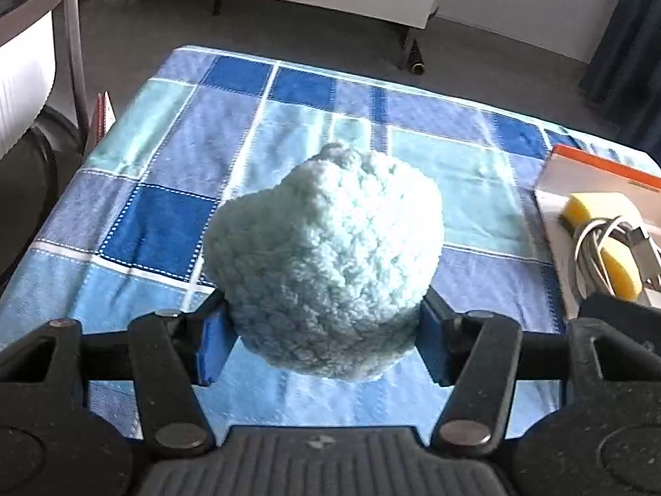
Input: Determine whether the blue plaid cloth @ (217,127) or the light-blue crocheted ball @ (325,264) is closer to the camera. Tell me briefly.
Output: Pretty sure it's the light-blue crocheted ball.
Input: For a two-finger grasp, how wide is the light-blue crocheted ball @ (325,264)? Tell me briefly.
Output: roughly 58 mm
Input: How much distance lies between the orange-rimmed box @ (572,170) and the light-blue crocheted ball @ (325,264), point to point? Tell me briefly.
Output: It's about 329 mm.
